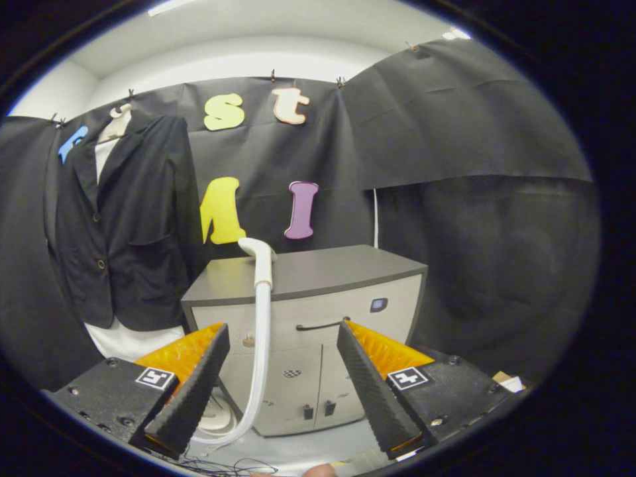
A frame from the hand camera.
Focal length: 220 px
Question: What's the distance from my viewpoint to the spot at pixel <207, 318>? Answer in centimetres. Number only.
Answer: 32.6

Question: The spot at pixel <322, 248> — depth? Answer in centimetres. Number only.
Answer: 105.8

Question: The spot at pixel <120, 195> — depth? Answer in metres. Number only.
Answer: 0.323

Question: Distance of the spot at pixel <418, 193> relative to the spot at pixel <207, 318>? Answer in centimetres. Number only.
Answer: 87.1

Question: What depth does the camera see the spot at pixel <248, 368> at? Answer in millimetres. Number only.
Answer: 364

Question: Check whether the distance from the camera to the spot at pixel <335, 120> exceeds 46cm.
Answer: Yes

